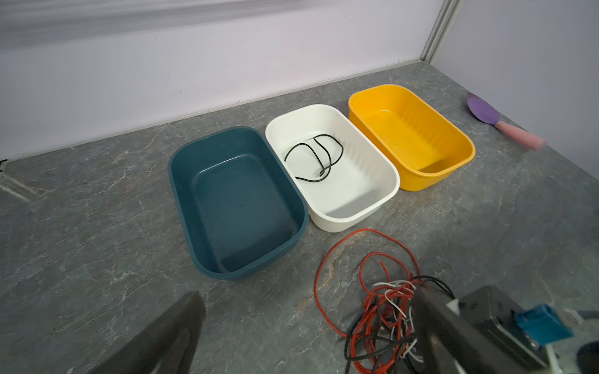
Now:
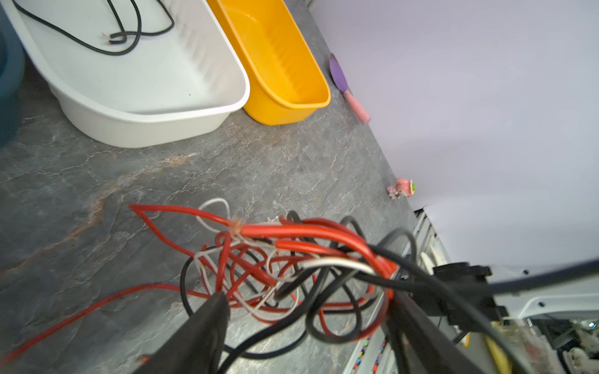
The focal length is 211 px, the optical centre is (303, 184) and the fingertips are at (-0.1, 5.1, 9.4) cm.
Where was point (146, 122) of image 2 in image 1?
[349, 221]
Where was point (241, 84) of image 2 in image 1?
[392, 175]
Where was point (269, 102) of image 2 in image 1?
[415, 178]
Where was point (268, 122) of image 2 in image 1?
[416, 189]
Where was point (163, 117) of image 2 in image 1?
[356, 215]
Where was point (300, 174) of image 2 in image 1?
[459, 227]
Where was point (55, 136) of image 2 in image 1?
[310, 232]
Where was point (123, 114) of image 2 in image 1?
[340, 220]
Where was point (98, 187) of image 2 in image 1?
[329, 256]
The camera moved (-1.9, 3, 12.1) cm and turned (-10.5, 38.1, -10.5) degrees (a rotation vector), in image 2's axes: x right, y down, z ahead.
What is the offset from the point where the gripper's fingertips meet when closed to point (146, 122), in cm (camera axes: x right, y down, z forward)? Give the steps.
Same point in image 1: (349, 221)
Lens distortion: small, but non-square pixels can throw off triangulation
Depth by eye: about 15.6 cm
Right of the camera: about -11.7 cm
Down from the camera: about -4.3 cm
Offset = (right, down, depth) - fingertips = (-11.7, -4.3, 15.6) - (-0.1, 5.1, 9.4) = (-11.6, -9.4, 6.2) cm
Would closing now pinch that exact spot? no
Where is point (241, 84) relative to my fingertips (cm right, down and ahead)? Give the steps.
Same point in image 1: (392, 175)
Lens distortion: small, but non-square pixels can throw off triangulation
Depth by eye: about 24.4 cm
Right of the camera: about -7.2 cm
Down from the camera: about -10.8 cm
Offset = (right, down, depth) - fingertips = (-7.2, -10.8, 24.4) - (-0.1, 5.1, 9.4) = (-7.1, -15.9, 15.0) cm
Would closing now pinch that exact spot? no
